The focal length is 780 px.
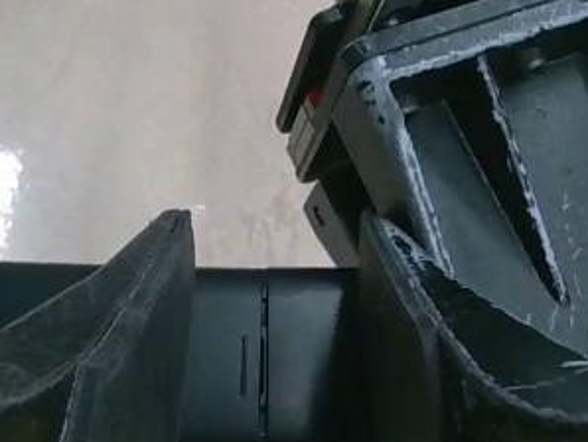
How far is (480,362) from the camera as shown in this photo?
80 mm

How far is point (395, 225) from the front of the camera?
0.440ft

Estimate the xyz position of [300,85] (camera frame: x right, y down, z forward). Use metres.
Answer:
(0.001, -0.029, 0.167)

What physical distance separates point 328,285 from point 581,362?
0.07m

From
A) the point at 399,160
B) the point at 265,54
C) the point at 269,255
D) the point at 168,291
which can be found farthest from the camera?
the point at 265,54

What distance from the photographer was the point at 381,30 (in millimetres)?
140

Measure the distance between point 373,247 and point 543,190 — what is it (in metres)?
0.04

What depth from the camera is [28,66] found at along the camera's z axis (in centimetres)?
43.4

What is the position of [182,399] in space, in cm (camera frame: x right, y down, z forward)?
(-1.9, 2.9, 13.3)

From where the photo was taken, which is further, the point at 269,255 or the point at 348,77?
the point at 269,255

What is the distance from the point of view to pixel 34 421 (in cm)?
5.6

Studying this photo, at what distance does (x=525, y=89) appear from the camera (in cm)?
15.2

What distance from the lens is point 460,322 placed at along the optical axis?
0.09 metres

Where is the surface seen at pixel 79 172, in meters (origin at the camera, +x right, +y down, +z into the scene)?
(-0.119, -0.027, 0.430)

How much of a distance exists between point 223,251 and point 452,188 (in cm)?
32.7

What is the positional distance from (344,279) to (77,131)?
322mm

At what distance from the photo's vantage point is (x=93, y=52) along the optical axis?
1.509ft

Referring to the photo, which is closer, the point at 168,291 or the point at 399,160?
the point at 168,291

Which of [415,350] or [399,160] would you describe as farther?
[399,160]

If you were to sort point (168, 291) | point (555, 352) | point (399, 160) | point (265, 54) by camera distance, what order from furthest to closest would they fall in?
point (265, 54) → point (399, 160) → point (168, 291) → point (555, 352)

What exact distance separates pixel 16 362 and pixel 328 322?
7.5 centimetres

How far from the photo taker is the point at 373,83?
134 mm
